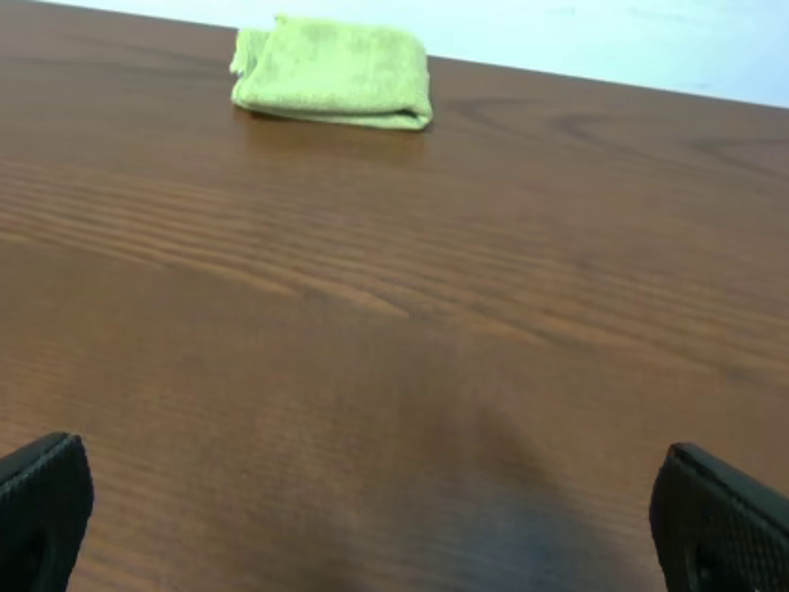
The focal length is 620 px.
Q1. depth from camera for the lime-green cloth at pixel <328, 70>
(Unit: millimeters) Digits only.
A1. 473

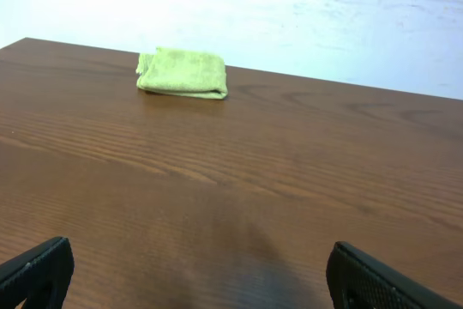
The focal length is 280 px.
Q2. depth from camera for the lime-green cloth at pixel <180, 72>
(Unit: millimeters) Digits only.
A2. 473

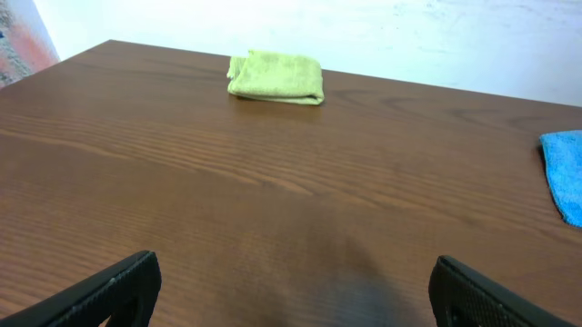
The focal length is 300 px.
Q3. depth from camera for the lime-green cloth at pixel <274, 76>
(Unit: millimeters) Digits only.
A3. 473

